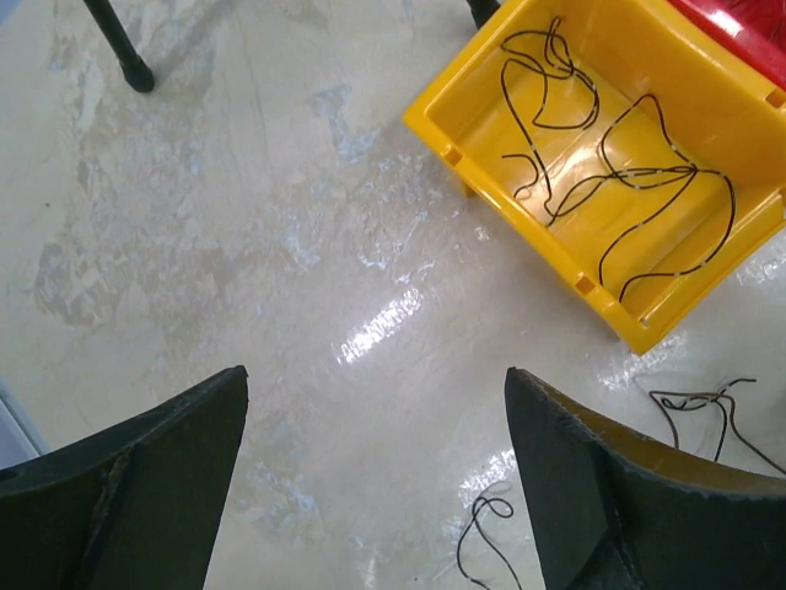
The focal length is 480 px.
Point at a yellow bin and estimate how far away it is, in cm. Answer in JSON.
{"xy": [493, 100], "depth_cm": 29.5}
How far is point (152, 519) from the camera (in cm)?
9.0
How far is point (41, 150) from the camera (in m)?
0.38
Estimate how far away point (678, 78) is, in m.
0.23
